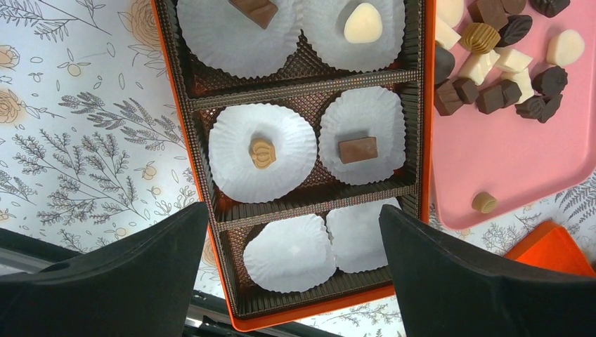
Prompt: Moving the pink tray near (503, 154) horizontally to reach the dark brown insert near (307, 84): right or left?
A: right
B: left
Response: B: left

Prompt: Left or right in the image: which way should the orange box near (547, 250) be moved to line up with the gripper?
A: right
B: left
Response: B: left

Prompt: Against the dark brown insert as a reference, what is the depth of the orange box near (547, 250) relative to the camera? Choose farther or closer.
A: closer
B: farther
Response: B: farther

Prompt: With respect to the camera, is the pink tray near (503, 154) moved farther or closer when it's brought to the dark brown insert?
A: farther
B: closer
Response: B: closer

